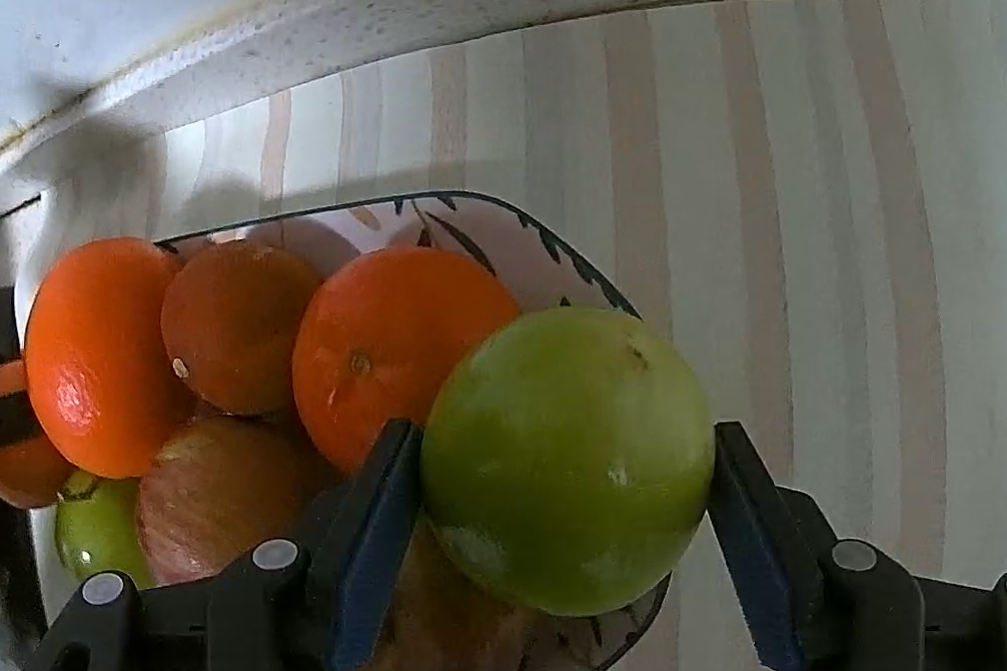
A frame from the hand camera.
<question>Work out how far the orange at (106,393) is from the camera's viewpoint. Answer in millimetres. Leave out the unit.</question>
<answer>153</answer>
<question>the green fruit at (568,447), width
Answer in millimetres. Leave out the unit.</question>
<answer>51</answer>
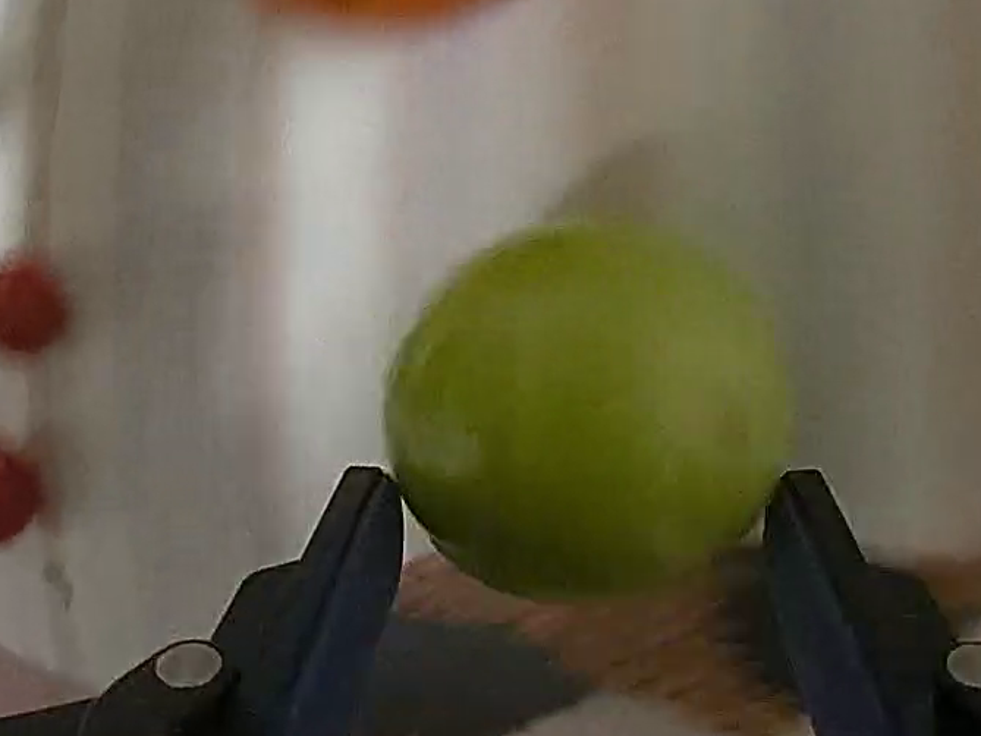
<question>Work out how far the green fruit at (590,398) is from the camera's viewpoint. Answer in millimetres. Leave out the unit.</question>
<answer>111</answer>
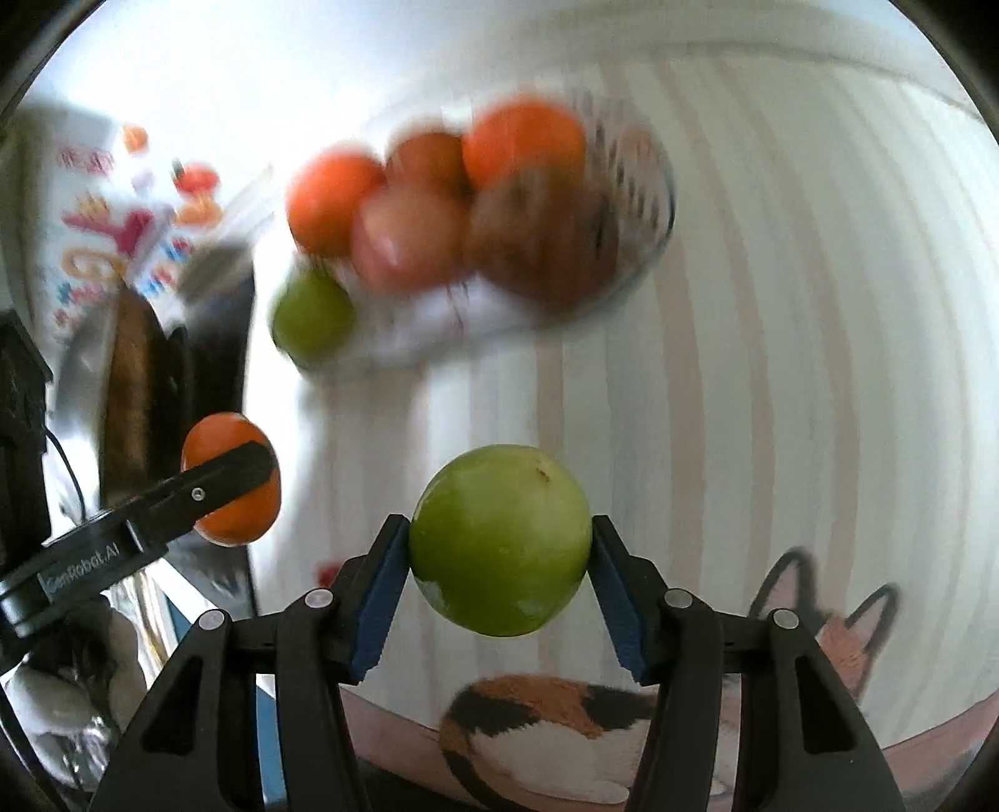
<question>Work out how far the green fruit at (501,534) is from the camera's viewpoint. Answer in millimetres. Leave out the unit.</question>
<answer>95</answer>
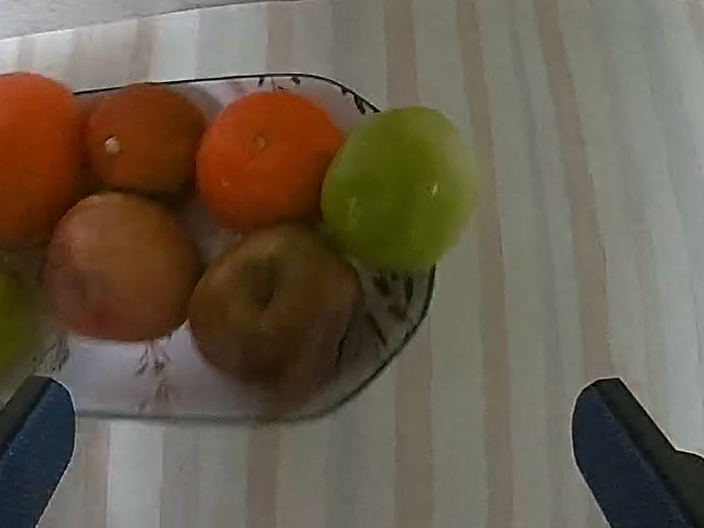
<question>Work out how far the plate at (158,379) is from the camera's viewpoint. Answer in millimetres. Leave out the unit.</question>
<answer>273</answer>
